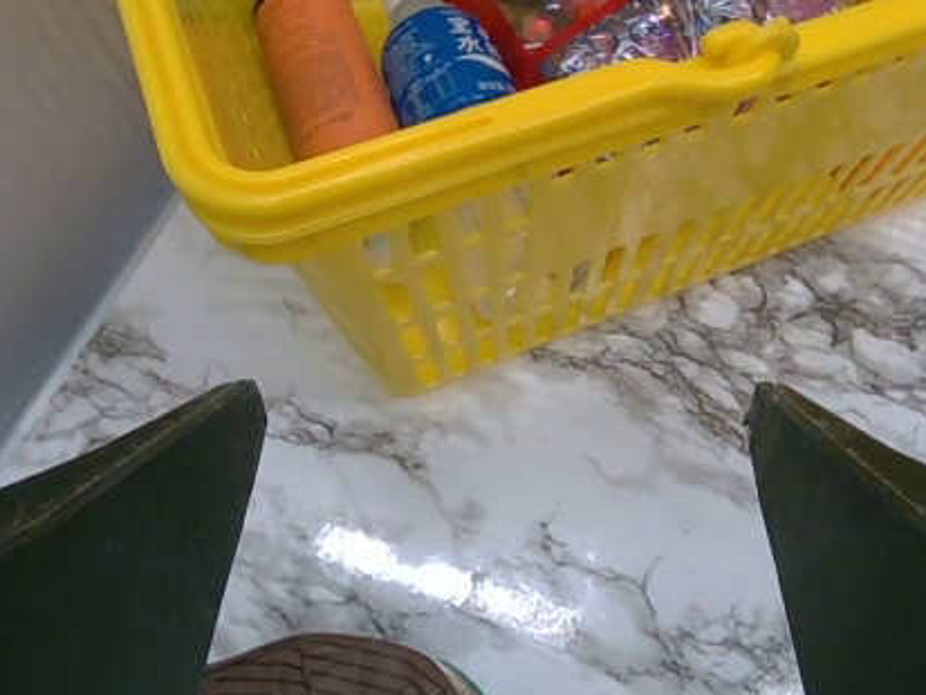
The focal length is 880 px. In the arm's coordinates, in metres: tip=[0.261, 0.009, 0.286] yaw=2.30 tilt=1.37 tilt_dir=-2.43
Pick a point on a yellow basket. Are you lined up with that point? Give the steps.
Yellow basket: at (471, 236)
Spot straight below the gripper: (483, 630)
Gap right in the image ≈ -0.007 m
Gap up in the image ≈ 0.095 m
Image right, in the arm's axes = (cos(yaw), sin(yaw)) = (cos(2.30), sin(2.30)) = (-0.666, 0.746)
Image up, in the arm's axes = (-sin(yaw), cos(yaw)) = (-0.746, -0.666)
Move = gap right · image right + gap up · image up = -0.007 · (-0.666, 0.746) + 0.095 · (-0.746, -0.666) = (-0.066, -0.068) m
New position = tip + move = (0.261, 0.009) + (-0.066, -0.068) = (0.195, -0.059) m
Distance to move = √((-0.066)² + (-0.068)²) = 0.095 m
Lined up (within 0.02 m)? 0.095 ≥ 0.02, so no
